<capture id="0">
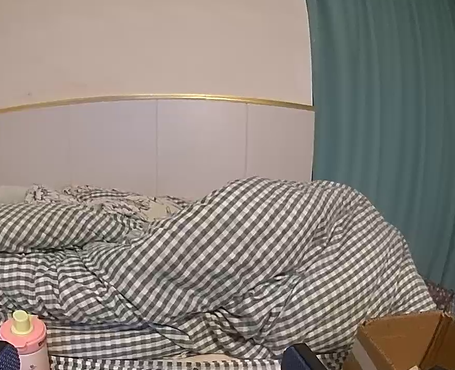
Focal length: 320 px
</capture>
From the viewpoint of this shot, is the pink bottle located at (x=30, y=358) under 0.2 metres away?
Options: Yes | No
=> No
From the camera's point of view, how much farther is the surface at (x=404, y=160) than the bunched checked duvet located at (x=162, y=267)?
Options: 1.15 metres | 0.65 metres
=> 1.15 metres
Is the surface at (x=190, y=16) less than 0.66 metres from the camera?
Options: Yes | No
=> No
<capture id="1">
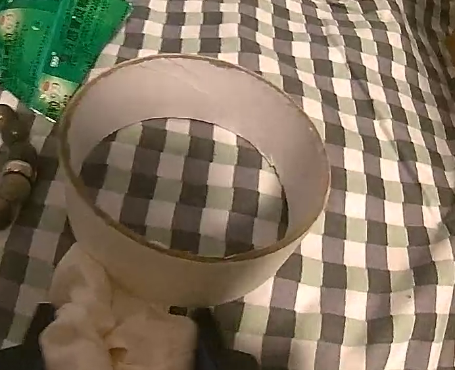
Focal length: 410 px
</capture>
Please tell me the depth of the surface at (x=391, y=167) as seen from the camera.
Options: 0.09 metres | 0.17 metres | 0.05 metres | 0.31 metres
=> 0.17 metres
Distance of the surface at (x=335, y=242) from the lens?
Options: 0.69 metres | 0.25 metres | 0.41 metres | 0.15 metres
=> 0.15 metres
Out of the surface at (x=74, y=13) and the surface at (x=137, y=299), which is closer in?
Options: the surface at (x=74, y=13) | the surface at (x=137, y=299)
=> the surface at (x=137, y=299)
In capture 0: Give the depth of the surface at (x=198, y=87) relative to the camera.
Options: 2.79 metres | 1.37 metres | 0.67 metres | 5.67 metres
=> 1.37 metres
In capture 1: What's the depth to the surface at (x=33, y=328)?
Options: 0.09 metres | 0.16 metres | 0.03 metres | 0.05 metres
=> 0.09 metres
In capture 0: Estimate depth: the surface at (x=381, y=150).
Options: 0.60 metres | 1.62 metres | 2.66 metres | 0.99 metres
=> 1.62 metres
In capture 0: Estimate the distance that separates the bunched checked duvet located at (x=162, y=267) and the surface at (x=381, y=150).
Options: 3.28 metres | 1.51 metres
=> 1.51 metres
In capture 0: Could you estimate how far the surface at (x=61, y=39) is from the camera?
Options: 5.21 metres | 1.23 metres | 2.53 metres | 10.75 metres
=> 1.23 metres
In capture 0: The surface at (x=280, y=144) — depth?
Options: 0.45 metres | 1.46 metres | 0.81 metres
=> 1.46 metres
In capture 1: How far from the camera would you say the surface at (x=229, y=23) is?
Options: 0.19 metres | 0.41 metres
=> 0.19 metres
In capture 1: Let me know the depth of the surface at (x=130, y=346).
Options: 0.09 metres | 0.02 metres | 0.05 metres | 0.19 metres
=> 0.09 metres
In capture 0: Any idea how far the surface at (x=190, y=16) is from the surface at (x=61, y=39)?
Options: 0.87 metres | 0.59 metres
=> 0.59 metres
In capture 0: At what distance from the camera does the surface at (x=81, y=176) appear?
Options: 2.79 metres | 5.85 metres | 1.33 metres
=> 1.33 metres
